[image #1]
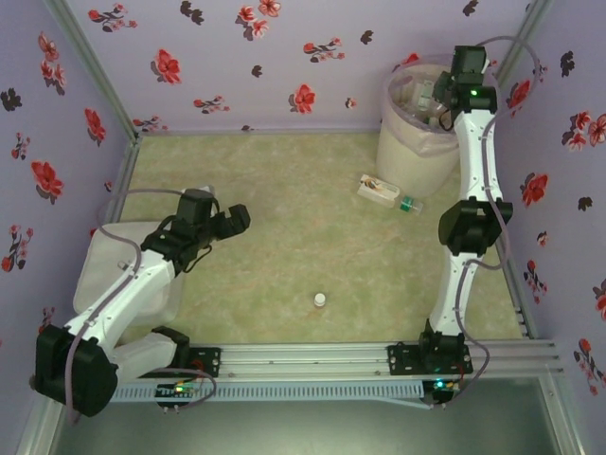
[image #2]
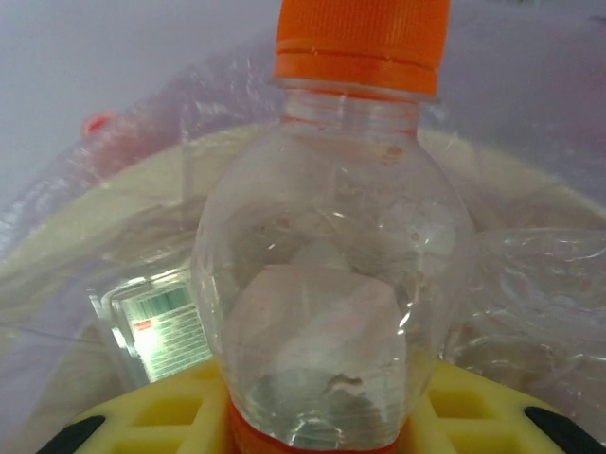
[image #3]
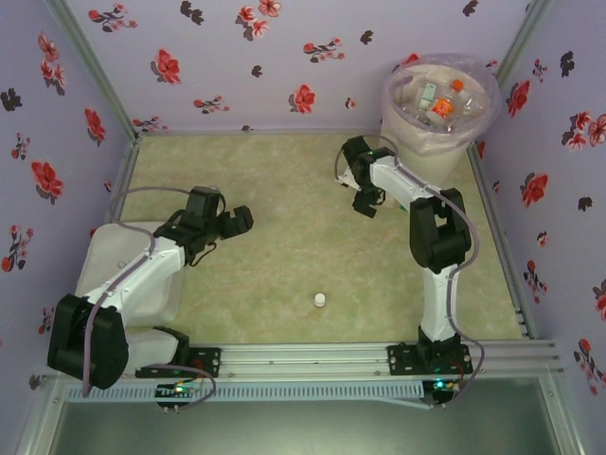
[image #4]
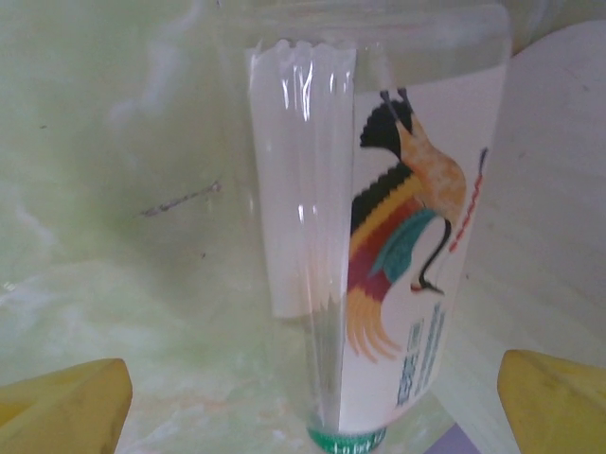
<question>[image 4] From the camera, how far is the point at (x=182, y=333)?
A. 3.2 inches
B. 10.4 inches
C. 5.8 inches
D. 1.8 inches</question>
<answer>C</answer>
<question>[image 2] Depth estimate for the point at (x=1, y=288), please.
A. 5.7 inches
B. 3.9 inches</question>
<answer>A</answer>
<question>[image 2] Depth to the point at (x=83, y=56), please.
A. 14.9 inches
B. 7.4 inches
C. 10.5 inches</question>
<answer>B</answer>
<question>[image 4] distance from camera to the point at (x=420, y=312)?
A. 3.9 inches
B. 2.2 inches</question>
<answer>A</answer>
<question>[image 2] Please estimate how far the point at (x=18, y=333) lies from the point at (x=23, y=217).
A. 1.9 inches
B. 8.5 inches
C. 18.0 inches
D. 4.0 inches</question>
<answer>A</answer>
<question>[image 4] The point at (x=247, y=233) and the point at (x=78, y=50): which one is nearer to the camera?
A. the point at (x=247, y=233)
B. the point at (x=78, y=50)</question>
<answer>B</answer>
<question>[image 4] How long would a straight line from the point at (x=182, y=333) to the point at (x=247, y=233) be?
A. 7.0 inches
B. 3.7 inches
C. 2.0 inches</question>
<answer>C</answer>
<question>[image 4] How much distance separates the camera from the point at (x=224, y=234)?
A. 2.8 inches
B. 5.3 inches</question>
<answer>B</answer>
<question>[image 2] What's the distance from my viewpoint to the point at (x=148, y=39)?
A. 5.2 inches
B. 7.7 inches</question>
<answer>B</answer>
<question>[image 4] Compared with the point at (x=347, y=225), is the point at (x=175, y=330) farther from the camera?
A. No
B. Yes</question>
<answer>B</answer>
